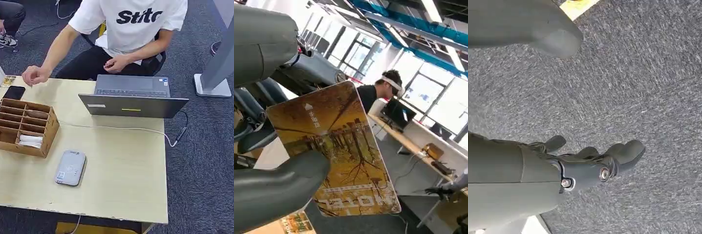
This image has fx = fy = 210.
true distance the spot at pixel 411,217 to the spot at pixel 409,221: 0.12 m
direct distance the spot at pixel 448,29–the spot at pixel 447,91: 1.35 m
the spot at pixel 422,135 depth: 2.69 m
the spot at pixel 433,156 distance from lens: 2.46 m
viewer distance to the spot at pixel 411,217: 2.54 m
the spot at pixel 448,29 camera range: 3.84 m
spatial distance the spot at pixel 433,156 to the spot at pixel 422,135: 0.32 m
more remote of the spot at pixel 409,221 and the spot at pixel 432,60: The spot at pixel 432,60
